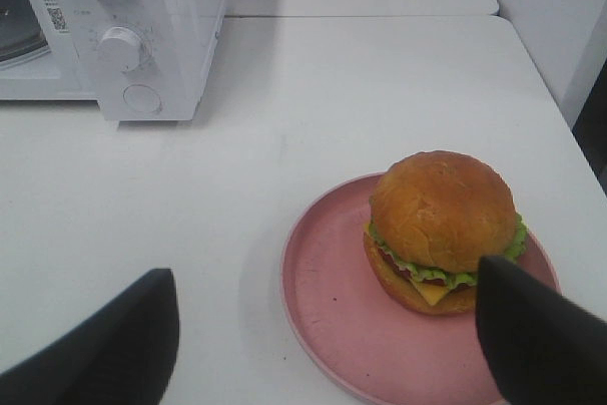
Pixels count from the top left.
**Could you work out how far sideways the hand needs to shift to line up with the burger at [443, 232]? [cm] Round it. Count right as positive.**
+8

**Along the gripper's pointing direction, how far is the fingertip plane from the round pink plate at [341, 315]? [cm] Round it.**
22

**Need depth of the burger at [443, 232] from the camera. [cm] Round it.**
33

